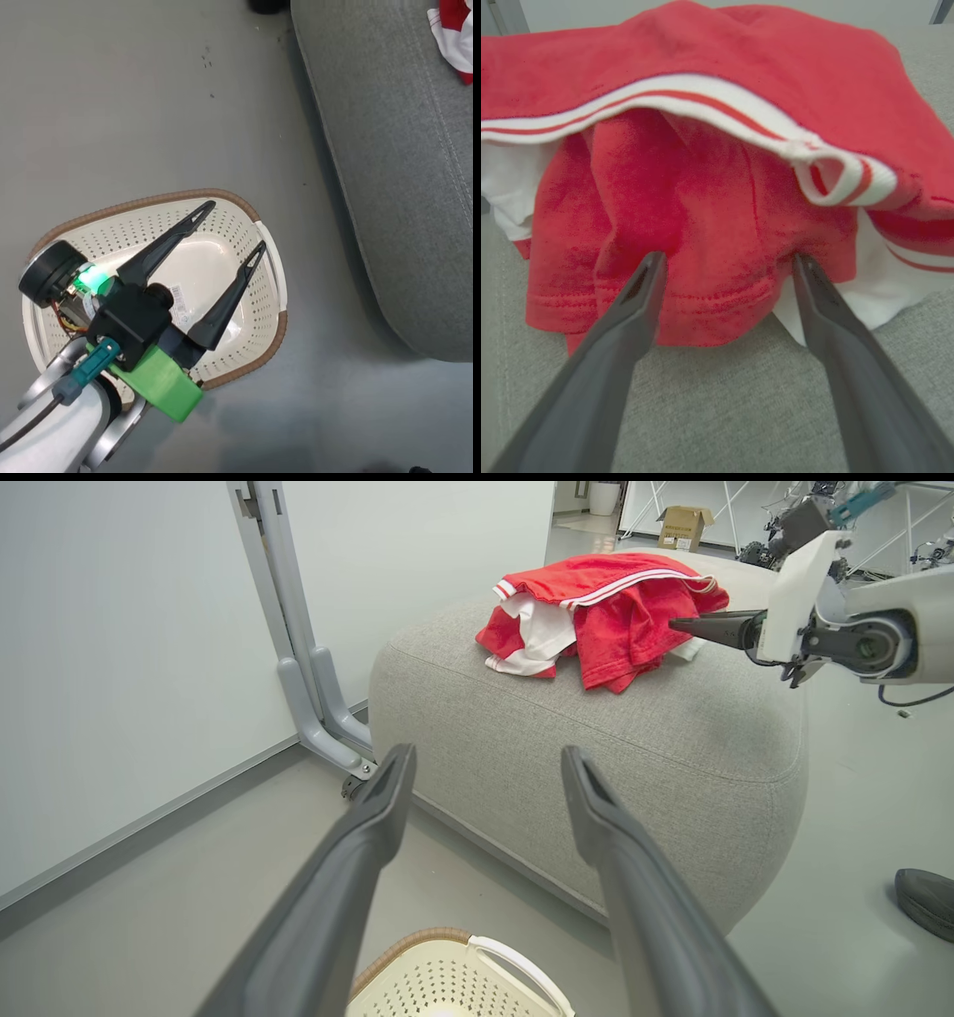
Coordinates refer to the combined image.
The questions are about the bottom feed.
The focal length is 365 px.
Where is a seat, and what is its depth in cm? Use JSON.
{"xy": [596, 741], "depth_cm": 36.2}
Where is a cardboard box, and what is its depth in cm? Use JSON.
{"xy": [682, 526], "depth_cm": 275.7}
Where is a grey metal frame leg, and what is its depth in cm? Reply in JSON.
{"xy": [313, 666], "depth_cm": 70.2}
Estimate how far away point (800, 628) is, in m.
0.25
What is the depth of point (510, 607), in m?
0.37
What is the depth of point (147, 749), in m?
0.52
